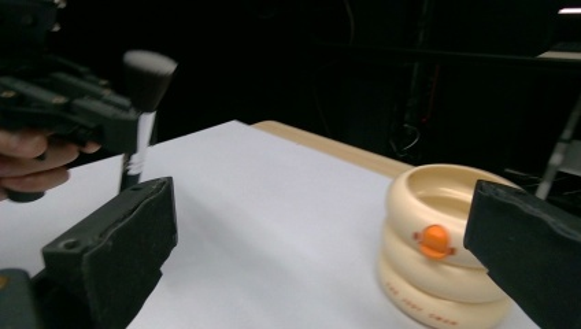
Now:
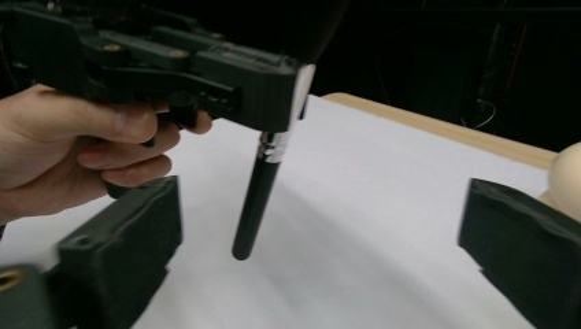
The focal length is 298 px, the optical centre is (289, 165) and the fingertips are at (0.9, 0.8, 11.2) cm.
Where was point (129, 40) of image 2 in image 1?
[25, 87]
